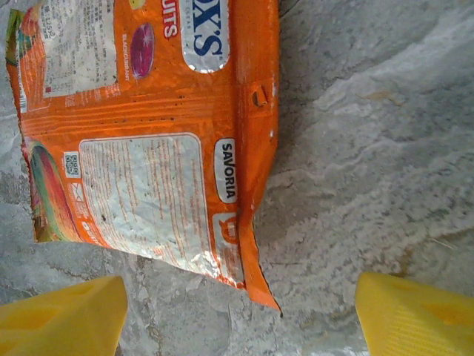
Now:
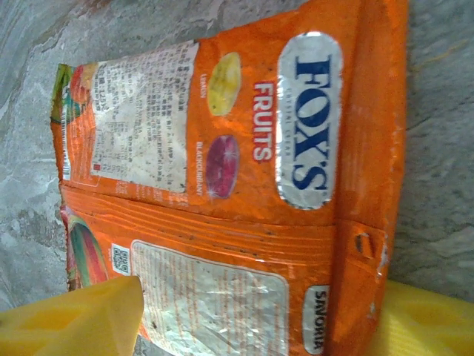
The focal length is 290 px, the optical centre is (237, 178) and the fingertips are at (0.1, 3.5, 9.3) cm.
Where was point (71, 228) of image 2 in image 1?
[30, 157]
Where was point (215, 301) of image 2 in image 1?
[147, 172]
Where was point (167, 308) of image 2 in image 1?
[111, 194]
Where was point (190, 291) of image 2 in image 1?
[127, 169]
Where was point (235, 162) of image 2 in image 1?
[152, 43]
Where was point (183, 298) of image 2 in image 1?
[122, 179]
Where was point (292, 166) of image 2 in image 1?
[193, 37]
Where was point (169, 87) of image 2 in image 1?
out of view
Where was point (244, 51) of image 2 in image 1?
out of view
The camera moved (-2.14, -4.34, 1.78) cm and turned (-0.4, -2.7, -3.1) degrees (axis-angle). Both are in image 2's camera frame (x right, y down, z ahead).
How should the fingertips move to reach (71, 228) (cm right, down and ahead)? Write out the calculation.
In image 1: (30, 157)
Lens distortion: small
Corrected for the turn = (30, 157) rotated by (0.4, 2.7, 3.1) degrees = (51, 145)
Shift in y = 145 - 228 = -83 px
Pixels from centre = 145 - 178 = -33 px
Depth = (focal length * move down - pixels from centre * move ahead) / shift = (290 * (-4.34) - (-33) * 1.78) / (-83) = (-1258.6 - (-58.74)) / (-83) = -1199.86 / (-83) = 14.5 cm
Right of the camera = (x - centre x) * depth / focal length = (71 - 237) * 14.5 / 290 = -8.3 cm
Down from the camera = (y - centre y) * depth / focal length = (228 - 178) * 14.5 / 290 = 2.5 cm
From the fingertips = (right, down, depth) - fingertips = (-8.3, 2.5, 14.5) - (0.1, 3.5, 9.3) = (-8.4, -1.0, 5.2) cm
Between the fingers? no
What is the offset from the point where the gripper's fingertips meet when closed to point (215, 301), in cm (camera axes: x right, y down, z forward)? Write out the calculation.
In image 1: (147, 172)
Lens distortion: small
Corrected for the turn = (147, 172) rotated by (0.4, 2.7, 3.1) degrees = (162, 166)
Shift in y = 166 - 301 = -135 px
Pixels from centre = 166 - 178 = -12 px
Depth = (focal length * move down - pixels from centre * move ahead) / shift = (290 * (-4.34) - (-12) * 1.78) / (-135) = (-1258.6 - (-21.36)) / (-135) = -1237.24 / (-135) = 9.2 cm
Right of the camera = (x - centre x) * depth / focal length = (215 - 237) * 9.2 / 290 = -0.7 cm
Down from the camera = (y - centre y) * depth / focal length = (301 - 178) * 9.2 / 290 = 3.9 cm
From the fingertips = (right, down, depth) - fingertips = (-0.7, 3.9, 9.2) - (0.1, 3.5, 9.3) = (-0.8, 0.4, -0.1) cm
Between the fingers? yes
